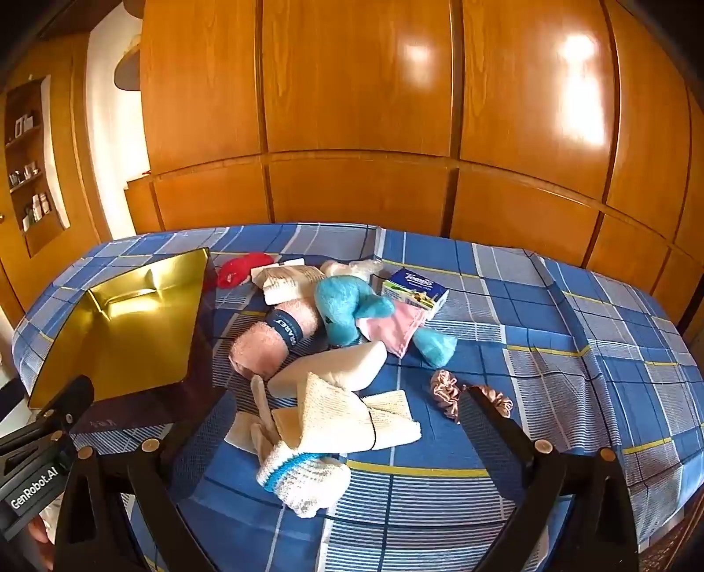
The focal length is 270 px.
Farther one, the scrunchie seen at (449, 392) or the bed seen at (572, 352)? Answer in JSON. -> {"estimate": "bed"}
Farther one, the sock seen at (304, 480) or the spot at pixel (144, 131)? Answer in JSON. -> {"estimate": "spot at pixel (144, 131)"}
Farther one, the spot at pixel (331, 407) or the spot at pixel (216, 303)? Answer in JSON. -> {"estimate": "spot at pixel (216, 303)"}
